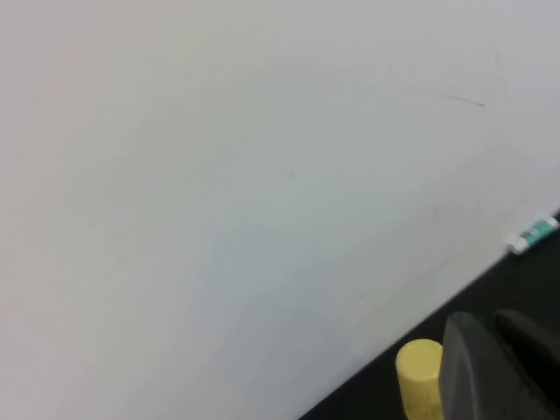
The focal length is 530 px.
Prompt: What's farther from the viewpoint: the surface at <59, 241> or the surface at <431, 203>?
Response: The surface at <431, 203>.

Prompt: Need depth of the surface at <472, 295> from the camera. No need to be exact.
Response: 828 millimetres.

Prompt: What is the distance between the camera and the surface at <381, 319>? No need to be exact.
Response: 777 millimetres.

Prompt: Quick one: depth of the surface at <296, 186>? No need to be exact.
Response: 608 millimetres.

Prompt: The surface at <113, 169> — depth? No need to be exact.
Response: 510 millimetres.

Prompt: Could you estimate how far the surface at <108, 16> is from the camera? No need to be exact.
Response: 454 millimetres.

